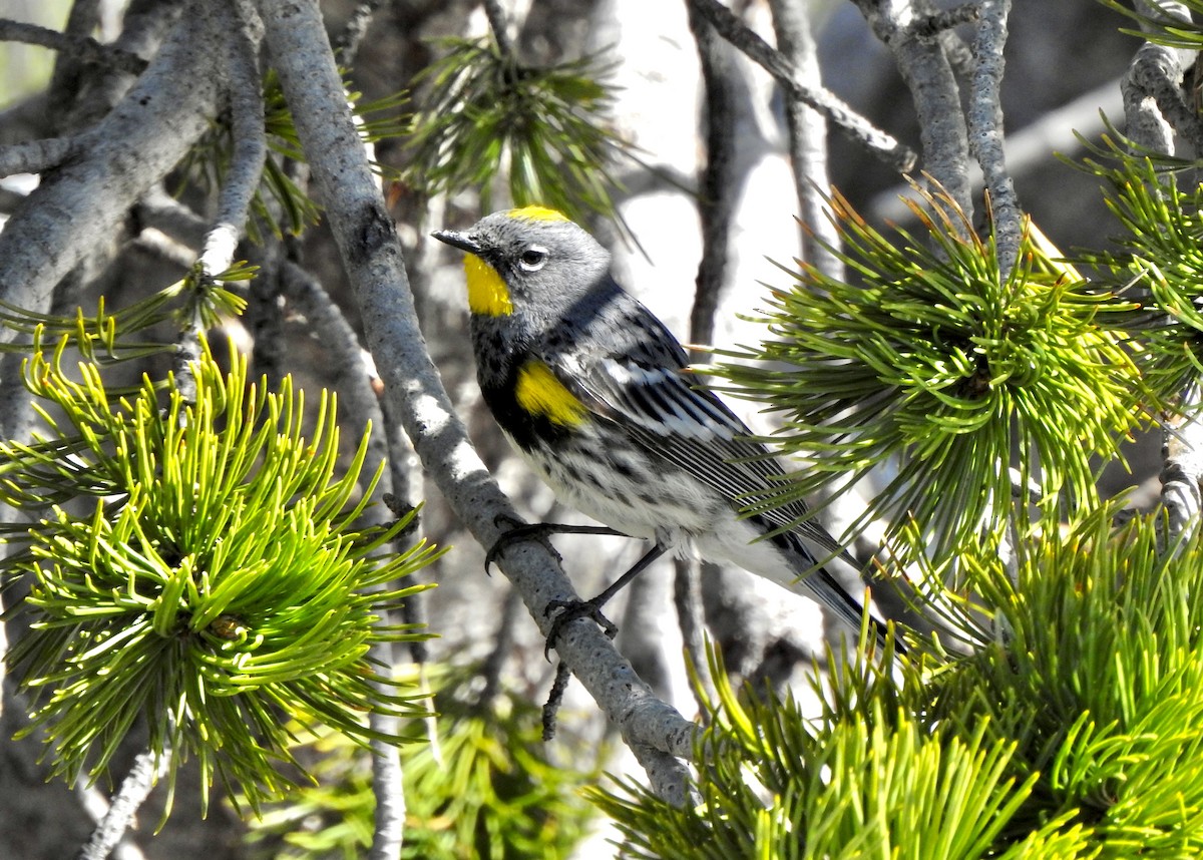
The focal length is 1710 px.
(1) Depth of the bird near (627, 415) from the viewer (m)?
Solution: 0.353 m
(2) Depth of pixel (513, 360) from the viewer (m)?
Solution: 0.354 m
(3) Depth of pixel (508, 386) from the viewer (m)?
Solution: 0.351 m
